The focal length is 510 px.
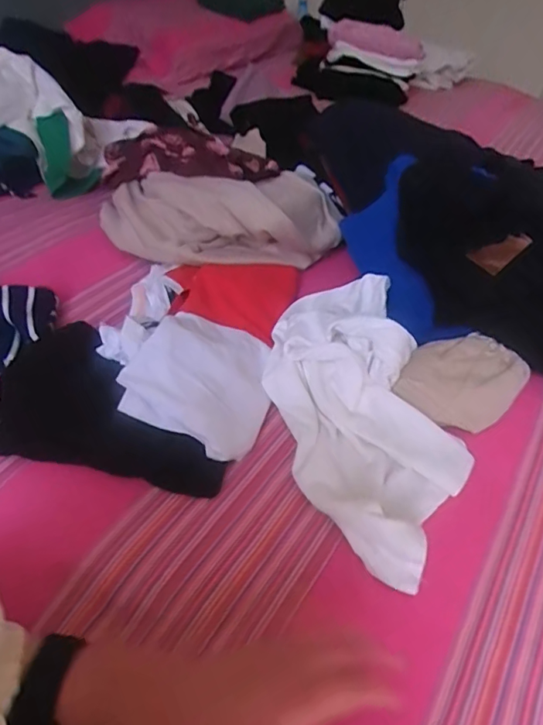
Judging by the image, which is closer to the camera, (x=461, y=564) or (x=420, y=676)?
(x=420, y=676)

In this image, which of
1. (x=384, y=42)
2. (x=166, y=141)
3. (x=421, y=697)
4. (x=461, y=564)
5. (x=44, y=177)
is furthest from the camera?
(x=384, y=42)

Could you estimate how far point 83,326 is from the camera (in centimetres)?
60.7

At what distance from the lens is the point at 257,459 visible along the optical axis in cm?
54.1

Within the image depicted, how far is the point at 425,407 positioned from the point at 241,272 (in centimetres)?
31.6

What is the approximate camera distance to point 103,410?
1.850 ft

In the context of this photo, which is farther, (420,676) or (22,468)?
(22,468)

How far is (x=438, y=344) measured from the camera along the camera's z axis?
61.7cm

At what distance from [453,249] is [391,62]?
1111 mm

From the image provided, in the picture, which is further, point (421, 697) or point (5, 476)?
point (5, 476)

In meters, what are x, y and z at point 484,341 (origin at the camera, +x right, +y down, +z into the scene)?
(0.259, -0.025, 0.624)

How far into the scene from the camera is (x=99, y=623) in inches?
16.74

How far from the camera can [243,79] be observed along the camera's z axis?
1.21 metres

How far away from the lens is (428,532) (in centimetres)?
48.6

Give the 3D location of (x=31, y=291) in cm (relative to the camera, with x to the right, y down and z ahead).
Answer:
(-30.2, -8.9, 64.6)

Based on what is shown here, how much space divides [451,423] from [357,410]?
0.10 metres

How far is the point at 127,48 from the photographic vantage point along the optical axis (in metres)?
1.42

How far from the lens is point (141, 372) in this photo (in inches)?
20.30

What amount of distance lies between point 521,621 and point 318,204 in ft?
1.98

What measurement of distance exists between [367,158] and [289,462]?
23.28 inches

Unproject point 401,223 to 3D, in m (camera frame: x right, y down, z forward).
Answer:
(0.155, -0.167, 0.617)

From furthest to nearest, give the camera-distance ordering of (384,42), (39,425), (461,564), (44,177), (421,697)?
1. (384,42)
2. (44,177)
3. (39,425)
4. (461,564)
5. (421,697)

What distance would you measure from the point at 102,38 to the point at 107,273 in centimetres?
89.3
